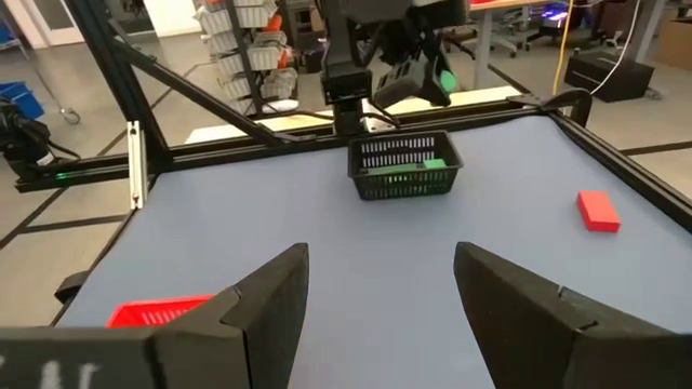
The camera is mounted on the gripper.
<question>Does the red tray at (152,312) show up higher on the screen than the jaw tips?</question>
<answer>No.</answer>
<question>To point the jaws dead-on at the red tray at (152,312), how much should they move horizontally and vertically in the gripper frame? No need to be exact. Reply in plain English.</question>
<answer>The lateral and vertical move bringing the gripper in line with the red tray at (152,312) is 190 millimetres left and 158 millimetres down.</answer>
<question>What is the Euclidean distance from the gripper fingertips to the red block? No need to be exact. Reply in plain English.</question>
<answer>The distance from the fingertips to the red block is 403 millimetres.</answer>
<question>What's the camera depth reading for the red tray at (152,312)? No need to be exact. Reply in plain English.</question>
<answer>The camera is separated from the red tray at (152,312) by 321 millimetres.</answer>
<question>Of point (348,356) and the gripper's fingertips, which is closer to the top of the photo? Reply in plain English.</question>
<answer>The gripper's fingertips are closer to the top edge than point (348,356).</answer>
